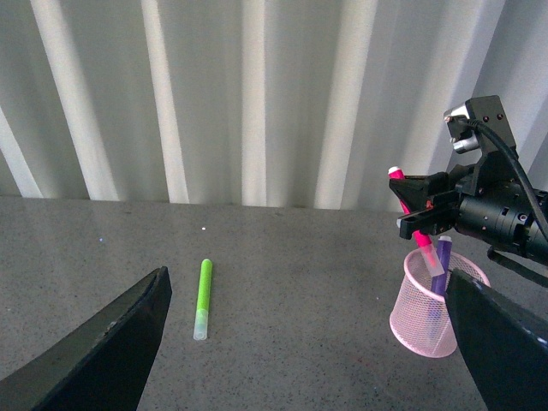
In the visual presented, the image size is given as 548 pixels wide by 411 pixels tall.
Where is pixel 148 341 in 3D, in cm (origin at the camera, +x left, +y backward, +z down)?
(3.2, -8.6, 3.3)

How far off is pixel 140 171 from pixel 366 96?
0.451 m

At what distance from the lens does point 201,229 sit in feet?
1.988

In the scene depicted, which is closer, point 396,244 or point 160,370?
point 160,370

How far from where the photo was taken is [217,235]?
1.944 ft

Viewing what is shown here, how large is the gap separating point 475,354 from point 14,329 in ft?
1.634

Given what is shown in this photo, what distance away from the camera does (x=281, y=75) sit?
0.542 m

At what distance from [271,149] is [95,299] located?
1.172ft

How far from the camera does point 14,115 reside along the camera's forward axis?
575 millimetres

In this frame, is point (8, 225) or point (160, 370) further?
point (8, 225)

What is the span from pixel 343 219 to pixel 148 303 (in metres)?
0.591

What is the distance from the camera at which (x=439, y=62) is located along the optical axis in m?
0.550

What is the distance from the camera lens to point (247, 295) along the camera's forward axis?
18.53 inches

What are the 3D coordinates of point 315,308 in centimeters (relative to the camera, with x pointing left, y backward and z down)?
(-5.6, -45.6, 13.1)

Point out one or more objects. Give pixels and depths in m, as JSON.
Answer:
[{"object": "purple pen", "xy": [443, 268], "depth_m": 0.388}, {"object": "lime-green marker", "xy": [203, 298], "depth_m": 0.450}, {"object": "white pleated curtain", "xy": [258, 95], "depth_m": 0.549}]

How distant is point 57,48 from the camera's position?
0.510 m

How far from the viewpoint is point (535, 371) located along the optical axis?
0.070 meters

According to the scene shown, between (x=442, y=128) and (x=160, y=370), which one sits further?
(x=442, y=128)
